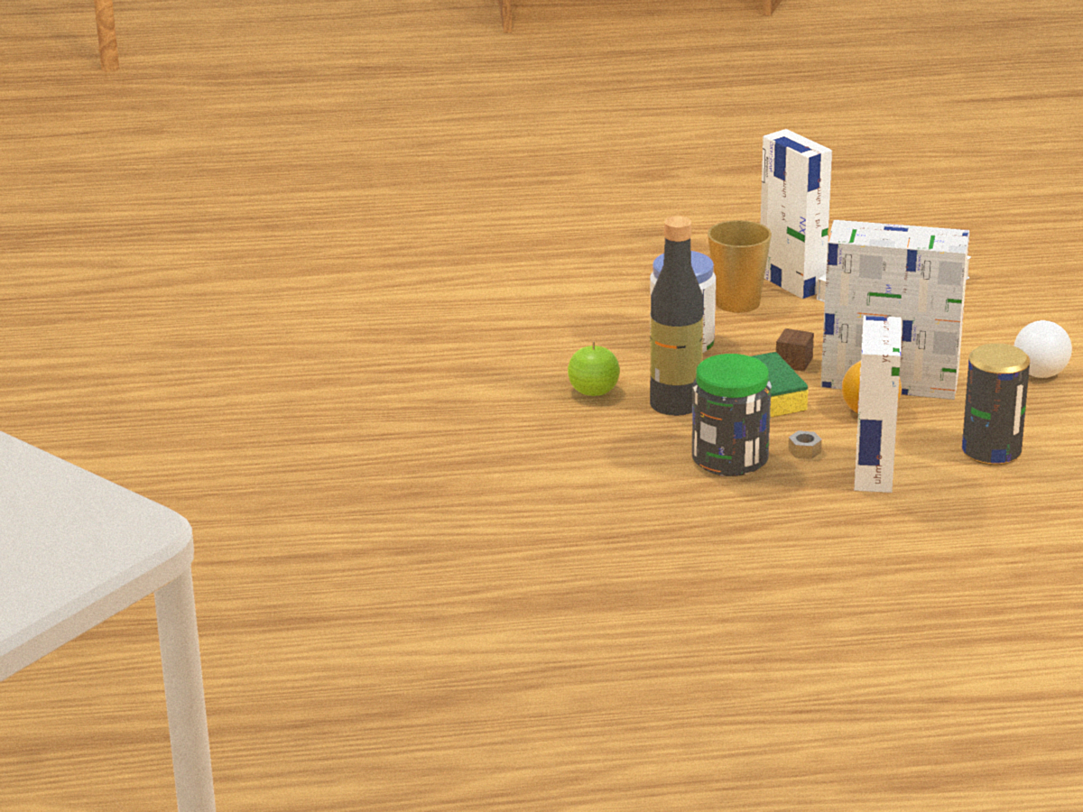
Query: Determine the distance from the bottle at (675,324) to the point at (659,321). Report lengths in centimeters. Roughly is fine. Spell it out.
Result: Two centimetres.
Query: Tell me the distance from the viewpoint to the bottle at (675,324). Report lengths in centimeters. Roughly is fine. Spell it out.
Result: Two hundred seventy-two centimetres.
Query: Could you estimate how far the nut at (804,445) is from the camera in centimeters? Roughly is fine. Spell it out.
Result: Two hundred sixty-eight centimetres.
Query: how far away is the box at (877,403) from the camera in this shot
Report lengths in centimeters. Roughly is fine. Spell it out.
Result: Two hundred fifty-seven centimetres.
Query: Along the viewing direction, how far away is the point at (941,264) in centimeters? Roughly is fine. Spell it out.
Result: Two hundred seventy-two centimetres.
